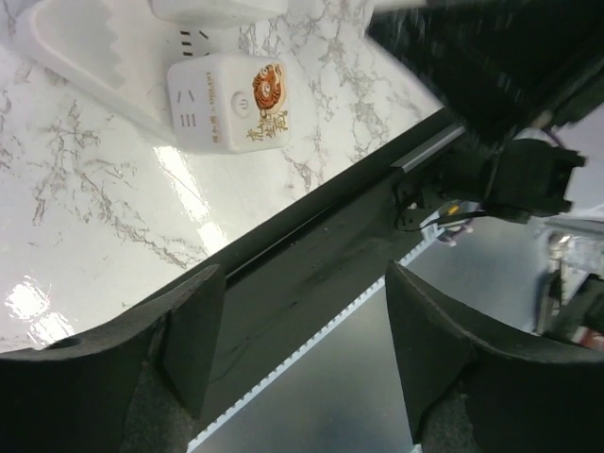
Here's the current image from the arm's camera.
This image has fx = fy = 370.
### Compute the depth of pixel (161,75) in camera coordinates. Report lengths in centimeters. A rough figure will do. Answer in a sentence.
In camera coordinates, pixel (161,75) has a depth of 24 cm.

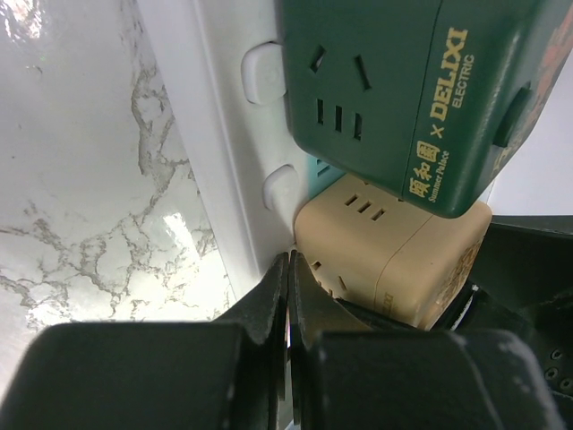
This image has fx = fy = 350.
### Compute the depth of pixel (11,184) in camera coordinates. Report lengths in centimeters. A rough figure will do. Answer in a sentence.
In camera coordinates, pixel (11,184) has a depth of 9 cm.

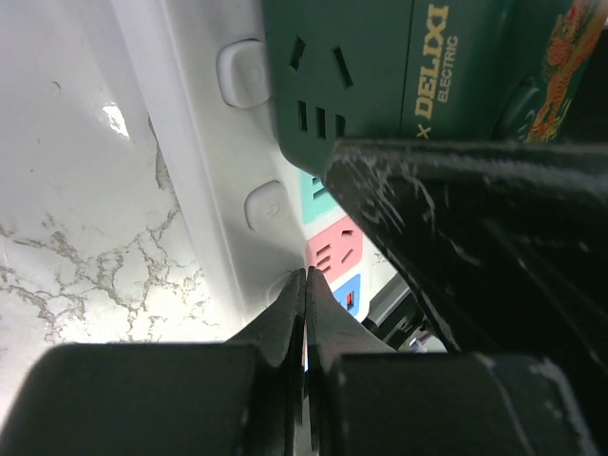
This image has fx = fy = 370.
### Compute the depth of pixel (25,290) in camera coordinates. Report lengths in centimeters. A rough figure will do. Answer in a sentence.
In camera coordinates, pixel (25,290) has a depth of 11 cm.

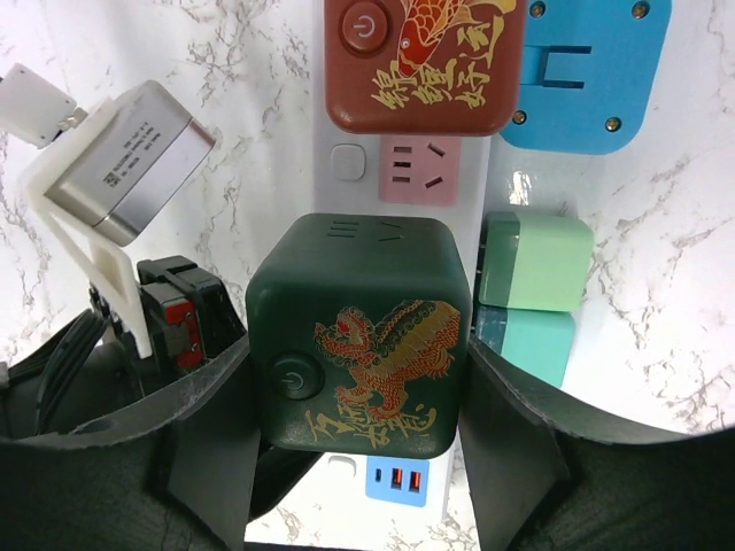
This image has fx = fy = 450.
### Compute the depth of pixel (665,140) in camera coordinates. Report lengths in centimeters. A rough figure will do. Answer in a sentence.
In camera coordinates, pixel (665,140) has a depth of 20 cm.

